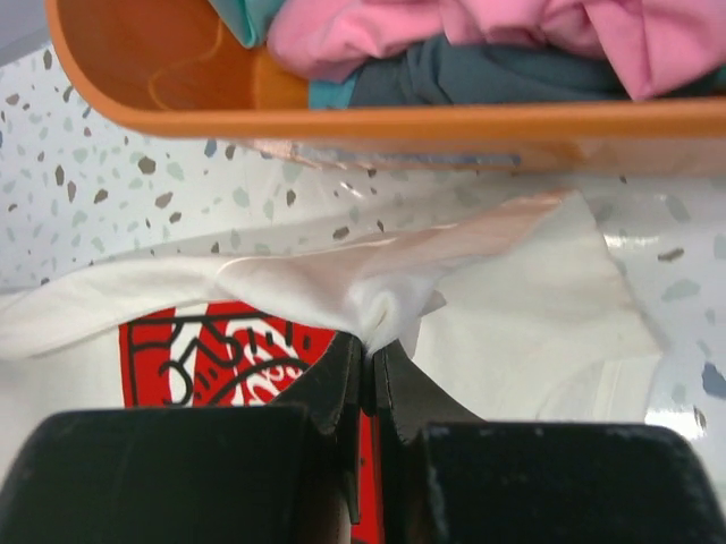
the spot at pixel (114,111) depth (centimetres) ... 18.8
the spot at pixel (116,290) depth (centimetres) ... 39.0
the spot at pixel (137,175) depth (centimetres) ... 40.3
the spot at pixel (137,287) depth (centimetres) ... 38.4
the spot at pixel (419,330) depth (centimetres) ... 31.8
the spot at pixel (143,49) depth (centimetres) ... 23.6
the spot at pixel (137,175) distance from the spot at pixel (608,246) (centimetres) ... 39.0
